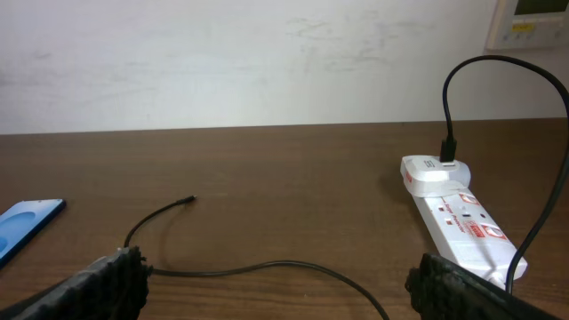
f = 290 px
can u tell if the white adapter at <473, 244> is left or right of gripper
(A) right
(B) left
A
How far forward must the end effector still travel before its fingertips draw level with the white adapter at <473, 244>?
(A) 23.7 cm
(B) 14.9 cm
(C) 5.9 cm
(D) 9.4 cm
B
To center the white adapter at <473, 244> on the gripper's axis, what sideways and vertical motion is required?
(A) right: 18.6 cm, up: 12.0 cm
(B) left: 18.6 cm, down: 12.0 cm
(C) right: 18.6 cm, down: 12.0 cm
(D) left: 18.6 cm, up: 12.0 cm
C
